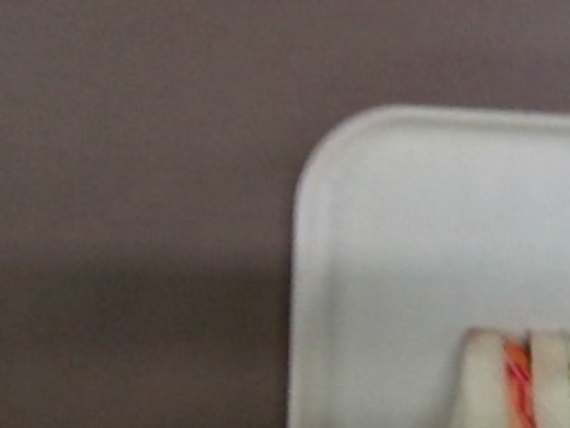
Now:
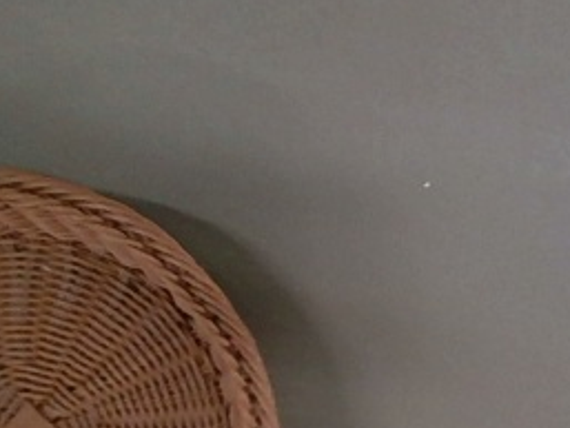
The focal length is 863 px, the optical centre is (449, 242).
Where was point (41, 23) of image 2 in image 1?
out of view
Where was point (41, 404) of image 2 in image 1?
out of view
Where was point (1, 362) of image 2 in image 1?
out of view
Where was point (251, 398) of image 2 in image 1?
out of view
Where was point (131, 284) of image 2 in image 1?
out of view
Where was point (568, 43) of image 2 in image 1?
out of view
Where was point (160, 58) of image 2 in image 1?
out of view
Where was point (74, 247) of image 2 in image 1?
out of view
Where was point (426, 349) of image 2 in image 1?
out of view
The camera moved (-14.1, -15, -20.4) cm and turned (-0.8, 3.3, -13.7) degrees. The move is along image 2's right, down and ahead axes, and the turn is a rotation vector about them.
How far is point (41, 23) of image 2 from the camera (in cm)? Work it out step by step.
In image 1: out of view, so can't triangulate
Depth ≈ 46.2 cm
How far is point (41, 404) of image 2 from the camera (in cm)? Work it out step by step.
In image 1: out of view, so can't triangulate
Depth ≈ 47.0 cm
